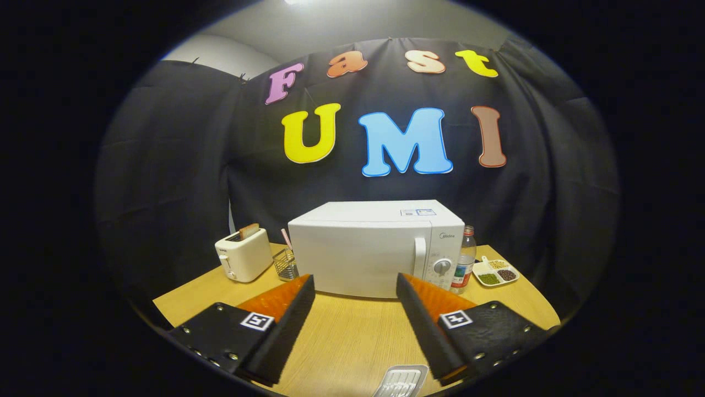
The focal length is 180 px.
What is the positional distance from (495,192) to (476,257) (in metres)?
0.305

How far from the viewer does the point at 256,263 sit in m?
0.518

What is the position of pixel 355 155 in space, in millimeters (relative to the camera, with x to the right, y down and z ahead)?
(-9, -232, 698)

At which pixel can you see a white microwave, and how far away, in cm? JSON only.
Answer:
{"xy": [374, 247], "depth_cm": 35.0}

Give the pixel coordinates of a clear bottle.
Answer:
(466, 264)

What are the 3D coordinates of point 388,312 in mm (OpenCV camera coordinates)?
(70, 279, 341)

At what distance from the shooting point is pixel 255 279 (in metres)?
0.491

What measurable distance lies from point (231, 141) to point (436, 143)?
110.1cm

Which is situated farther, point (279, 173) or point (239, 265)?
point (279, 173)

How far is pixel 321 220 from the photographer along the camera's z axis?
0.389 metres

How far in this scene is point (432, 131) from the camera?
594mm

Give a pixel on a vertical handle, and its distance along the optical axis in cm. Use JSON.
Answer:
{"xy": [419, 257], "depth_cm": 32.0}

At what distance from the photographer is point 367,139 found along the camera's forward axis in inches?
26.49

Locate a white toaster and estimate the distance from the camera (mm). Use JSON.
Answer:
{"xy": [242, 256], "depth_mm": 455}

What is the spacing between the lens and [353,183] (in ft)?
2.368

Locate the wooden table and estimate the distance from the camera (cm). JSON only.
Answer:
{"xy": [342, 337], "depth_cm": 27.1}

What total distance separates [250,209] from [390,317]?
2.885 feet

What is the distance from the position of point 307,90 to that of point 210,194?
0.823 metres

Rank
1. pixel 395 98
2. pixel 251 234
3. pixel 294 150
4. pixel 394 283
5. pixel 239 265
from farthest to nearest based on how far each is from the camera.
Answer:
pixel 294 150, pixel 395 98, pixel 251 234, pixel 239 265, pixel 394 283

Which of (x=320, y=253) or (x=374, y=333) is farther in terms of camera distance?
(x=320, y=253)

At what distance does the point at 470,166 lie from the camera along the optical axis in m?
0.577

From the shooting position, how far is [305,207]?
790 mm

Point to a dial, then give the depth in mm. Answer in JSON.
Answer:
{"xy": [442, 266], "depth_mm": 326}
